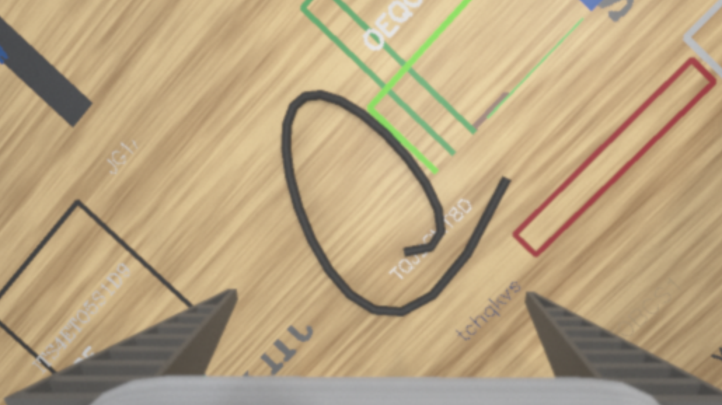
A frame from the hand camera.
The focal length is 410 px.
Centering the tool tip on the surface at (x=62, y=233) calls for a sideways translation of 0.21 meters left.
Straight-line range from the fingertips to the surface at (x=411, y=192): 0.11 meters.
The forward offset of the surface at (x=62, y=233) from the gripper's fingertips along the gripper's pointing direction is 0.12 meters.
